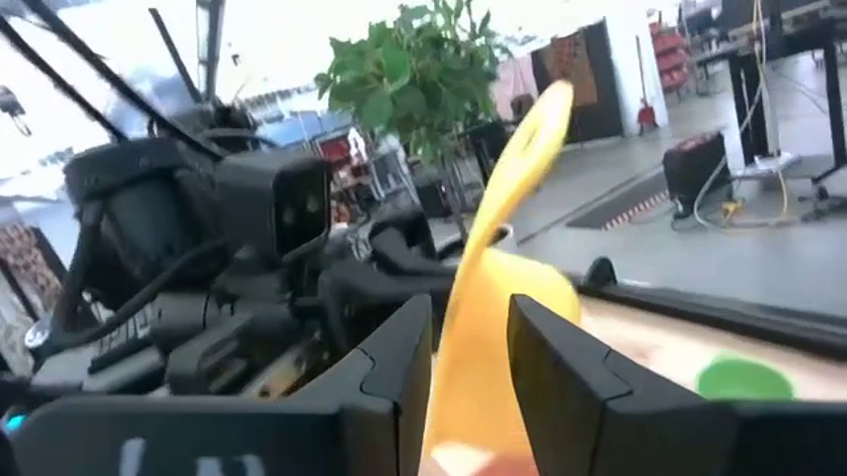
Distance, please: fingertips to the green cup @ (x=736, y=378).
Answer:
About 37.4cm.
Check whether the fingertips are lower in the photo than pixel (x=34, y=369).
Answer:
No.
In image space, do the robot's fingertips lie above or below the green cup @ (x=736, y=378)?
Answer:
Above.
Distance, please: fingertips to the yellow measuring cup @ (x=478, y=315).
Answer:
About 3.2cm.
